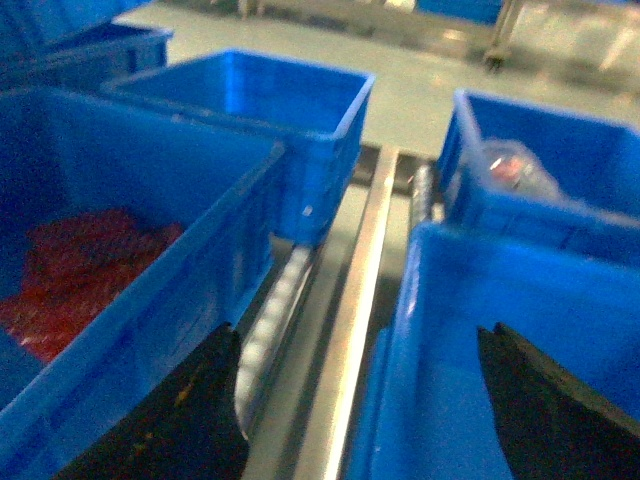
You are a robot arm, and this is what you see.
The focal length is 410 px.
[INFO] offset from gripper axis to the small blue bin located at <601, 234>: right: 10.9 in, down: 5.2 in
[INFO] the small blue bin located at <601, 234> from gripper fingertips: 16.7 in
